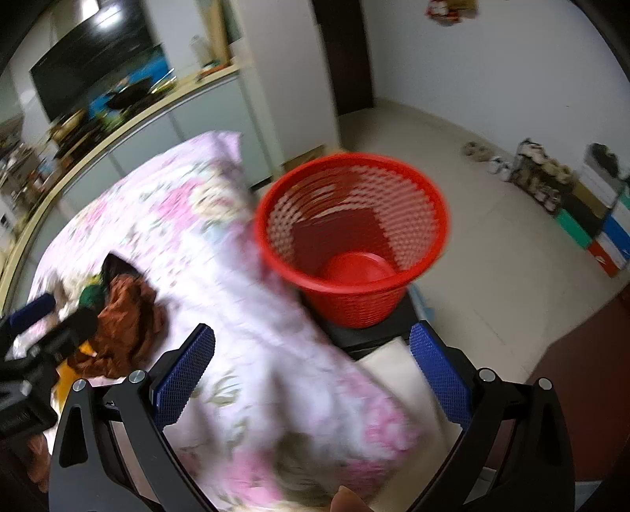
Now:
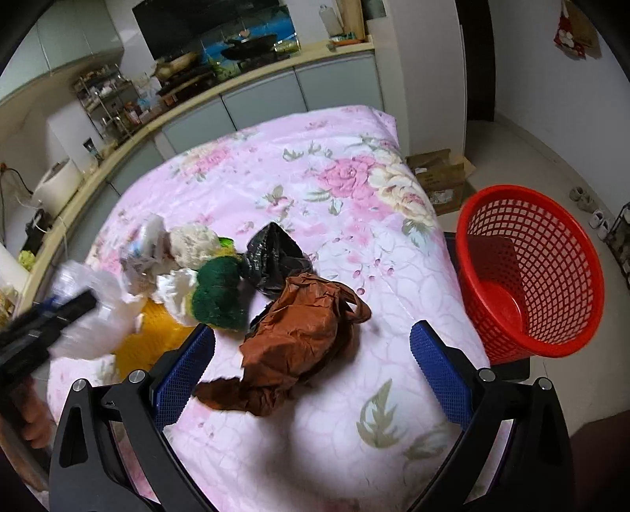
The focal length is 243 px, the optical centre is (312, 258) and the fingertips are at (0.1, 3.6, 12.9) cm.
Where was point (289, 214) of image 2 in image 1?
[138, 244]
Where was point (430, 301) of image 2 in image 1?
[211, 276]
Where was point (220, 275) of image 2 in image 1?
[89, 297]
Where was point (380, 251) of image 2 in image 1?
[184, 251]
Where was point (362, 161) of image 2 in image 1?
[187, 186]
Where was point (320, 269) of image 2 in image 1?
[149, 277]
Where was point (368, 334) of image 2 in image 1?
[172, 311]
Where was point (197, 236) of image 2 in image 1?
[78, 276]
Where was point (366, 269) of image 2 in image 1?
[176, 267]
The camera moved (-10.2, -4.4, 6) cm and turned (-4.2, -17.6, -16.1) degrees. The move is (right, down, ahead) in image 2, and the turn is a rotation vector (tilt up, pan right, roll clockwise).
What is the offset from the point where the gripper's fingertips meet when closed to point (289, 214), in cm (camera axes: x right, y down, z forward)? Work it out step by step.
Same point in image 1: (138, 244)
Lens distortion: too large to triangulate
Estimated depth ≈ 25.2 cm
Right of the camera ≈ -2.5 cm
Down from the camera ≈ -4.7 cm
Offset = (right, down, depth) - fingertips = (-2.5, -4.7, 25.2) - (0.1, 3.6, 12.9) = (-2.6, -8.3, 12.3) cm
Between the fingers? no
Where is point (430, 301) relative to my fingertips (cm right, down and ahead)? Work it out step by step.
Same point in image 1: (211, 276)
Lens distortion: too large to triangulate
Estimated depth ≈ 15.0 cm
Right of the camera ≈ 8.0 cm
Down from the camera ≈ 2.9 cm
Offset = (right, down, depth) - fingertips = (8.0, 2.9, 15.0) - (0.1, 3.6, 12.9) = (7.9, -0.7, 2.1) cm
Between the fingers? no
